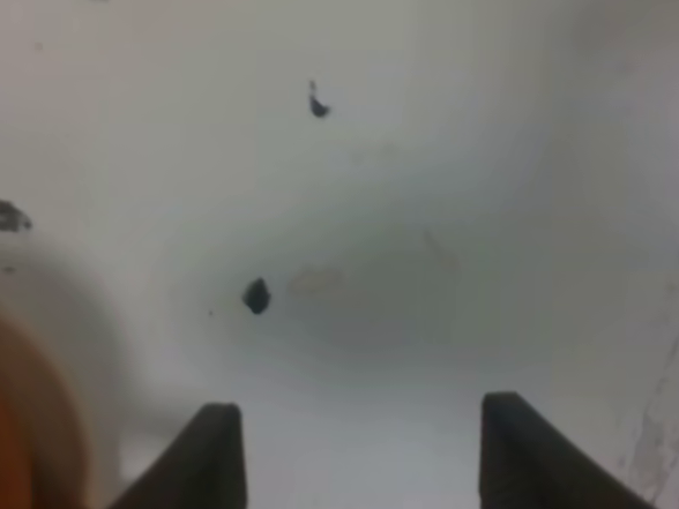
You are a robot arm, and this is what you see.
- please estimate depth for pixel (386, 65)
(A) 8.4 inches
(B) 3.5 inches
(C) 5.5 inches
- A
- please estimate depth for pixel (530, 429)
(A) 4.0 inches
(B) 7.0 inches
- A
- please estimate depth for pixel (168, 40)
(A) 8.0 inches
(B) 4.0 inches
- A
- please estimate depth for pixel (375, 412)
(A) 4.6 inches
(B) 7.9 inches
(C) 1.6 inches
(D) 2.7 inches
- B
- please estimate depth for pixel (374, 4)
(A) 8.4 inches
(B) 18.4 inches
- A
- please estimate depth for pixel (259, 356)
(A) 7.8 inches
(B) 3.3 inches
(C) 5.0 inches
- A
